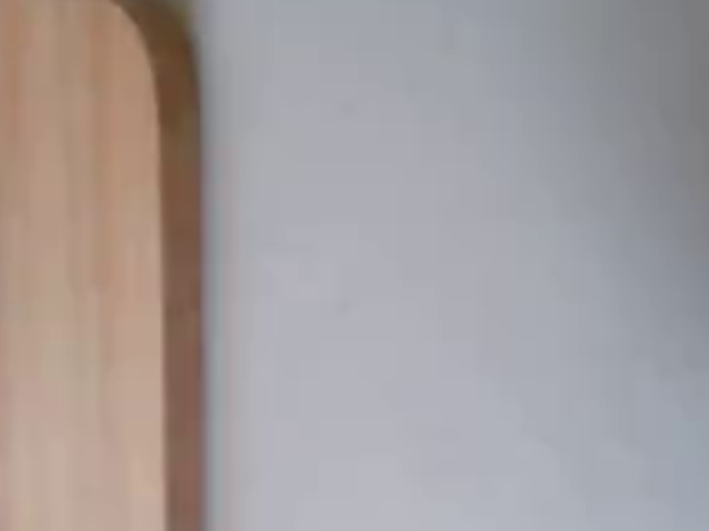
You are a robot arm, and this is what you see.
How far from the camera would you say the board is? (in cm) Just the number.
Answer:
16.3
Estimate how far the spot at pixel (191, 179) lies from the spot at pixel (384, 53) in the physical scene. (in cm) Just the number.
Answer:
3.9
